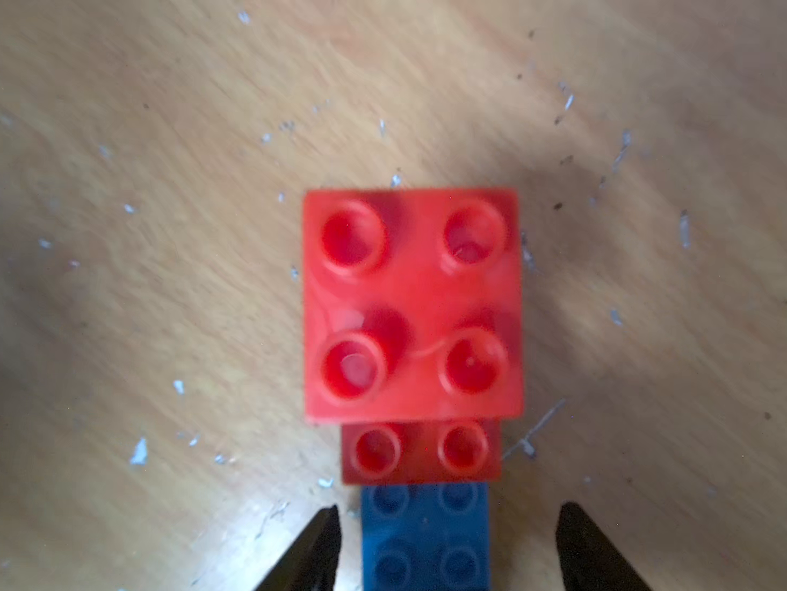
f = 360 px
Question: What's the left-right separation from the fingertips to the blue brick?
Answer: Left 4 mm

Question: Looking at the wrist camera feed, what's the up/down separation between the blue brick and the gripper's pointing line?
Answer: Up 13 mm

